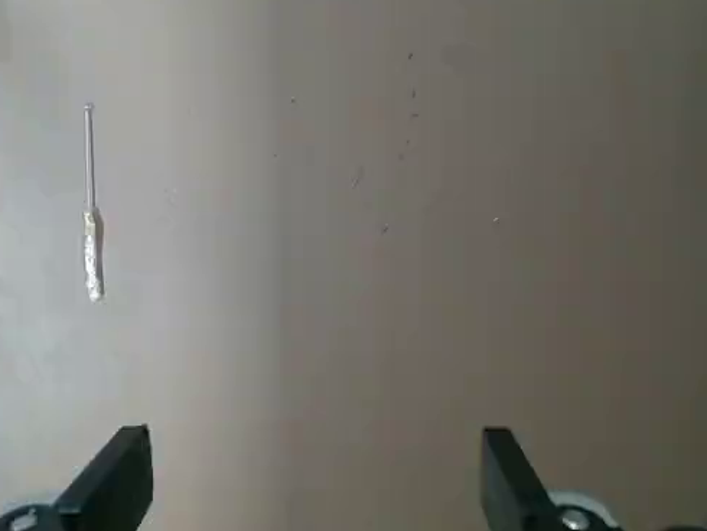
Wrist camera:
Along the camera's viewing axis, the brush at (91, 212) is 557 millimetres out.
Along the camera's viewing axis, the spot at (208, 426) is 598 millimetres out.
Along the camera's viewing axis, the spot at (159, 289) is 572 millimetres out.
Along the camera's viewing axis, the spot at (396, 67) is 537 millimetres out.
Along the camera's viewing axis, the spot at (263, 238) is 564 millimetres out.
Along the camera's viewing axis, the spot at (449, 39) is 533 millimetres out.
